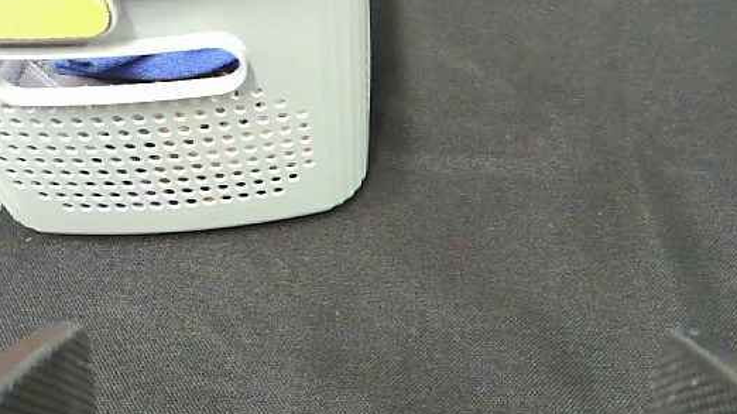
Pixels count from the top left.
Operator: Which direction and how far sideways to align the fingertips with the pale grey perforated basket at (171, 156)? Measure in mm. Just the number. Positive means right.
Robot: -110
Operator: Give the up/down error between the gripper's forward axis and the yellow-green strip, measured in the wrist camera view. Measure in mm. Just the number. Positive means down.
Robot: -39
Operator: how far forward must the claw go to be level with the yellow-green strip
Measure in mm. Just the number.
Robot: 199
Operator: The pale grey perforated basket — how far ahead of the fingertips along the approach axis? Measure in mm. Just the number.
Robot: 266
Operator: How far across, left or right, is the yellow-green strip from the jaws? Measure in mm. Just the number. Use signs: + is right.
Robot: -147
